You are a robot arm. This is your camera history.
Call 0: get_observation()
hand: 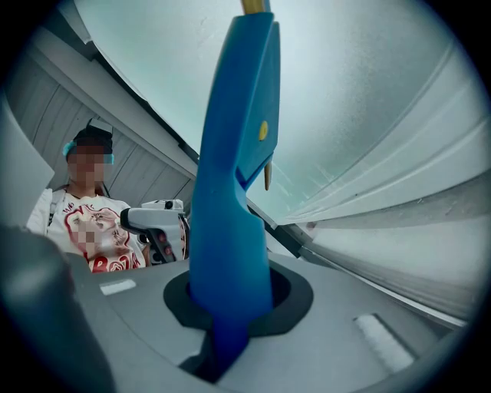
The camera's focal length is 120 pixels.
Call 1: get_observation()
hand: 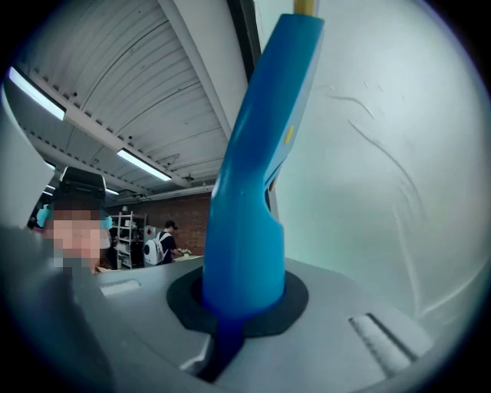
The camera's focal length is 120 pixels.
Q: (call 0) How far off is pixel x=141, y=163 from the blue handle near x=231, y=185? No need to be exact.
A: About 93 inches.
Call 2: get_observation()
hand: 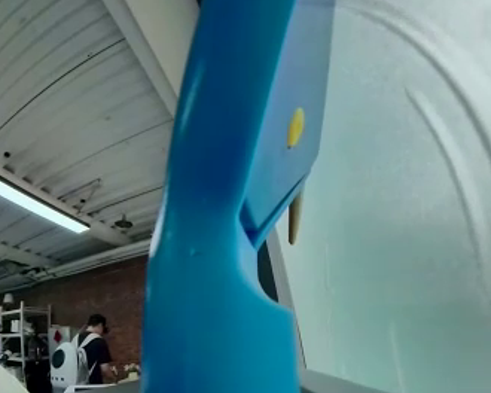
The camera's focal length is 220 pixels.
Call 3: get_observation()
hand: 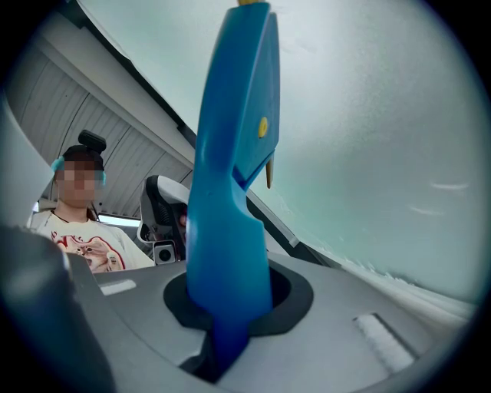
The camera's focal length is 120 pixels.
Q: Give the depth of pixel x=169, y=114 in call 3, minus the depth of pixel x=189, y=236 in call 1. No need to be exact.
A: -71 inches.
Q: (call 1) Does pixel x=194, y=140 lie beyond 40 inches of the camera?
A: Yes.
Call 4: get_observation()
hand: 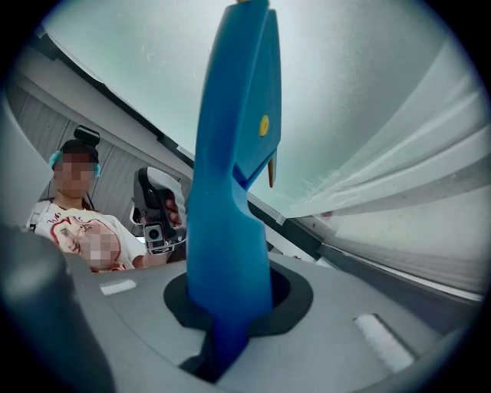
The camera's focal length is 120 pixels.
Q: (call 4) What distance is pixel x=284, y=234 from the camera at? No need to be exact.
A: About 29 inches.
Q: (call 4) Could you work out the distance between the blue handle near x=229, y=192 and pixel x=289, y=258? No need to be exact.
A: About 3 inches.
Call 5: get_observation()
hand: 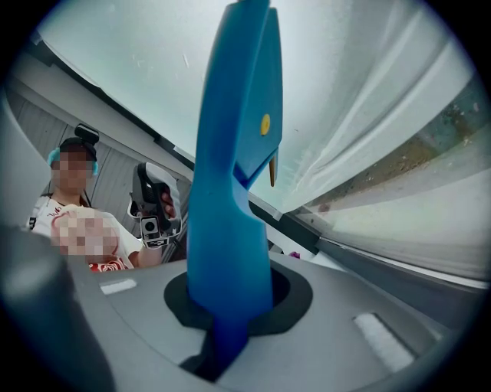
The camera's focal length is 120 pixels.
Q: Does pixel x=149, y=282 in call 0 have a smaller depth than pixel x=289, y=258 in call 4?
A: Yes.
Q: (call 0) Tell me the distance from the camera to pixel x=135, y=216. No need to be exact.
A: About 5 inches.
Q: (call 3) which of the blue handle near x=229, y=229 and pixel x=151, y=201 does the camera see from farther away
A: Pixel x=151, y=201.
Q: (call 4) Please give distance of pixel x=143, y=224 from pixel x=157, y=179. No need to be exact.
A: About 4 inches.
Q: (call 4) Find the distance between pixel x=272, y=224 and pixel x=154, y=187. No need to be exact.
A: About 29 inches.
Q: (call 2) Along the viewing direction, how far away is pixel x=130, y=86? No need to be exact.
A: About 58 inches.
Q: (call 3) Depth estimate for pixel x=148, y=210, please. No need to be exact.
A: About 5 inches.
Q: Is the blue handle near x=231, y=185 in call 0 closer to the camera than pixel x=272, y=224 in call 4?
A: Yes.
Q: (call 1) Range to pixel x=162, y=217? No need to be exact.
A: About 126 inches.
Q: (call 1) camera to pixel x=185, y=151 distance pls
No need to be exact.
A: About 79 inches.
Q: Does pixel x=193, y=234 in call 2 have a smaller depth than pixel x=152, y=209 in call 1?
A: Yes.
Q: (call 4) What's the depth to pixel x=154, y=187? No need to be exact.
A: About 5 inches.
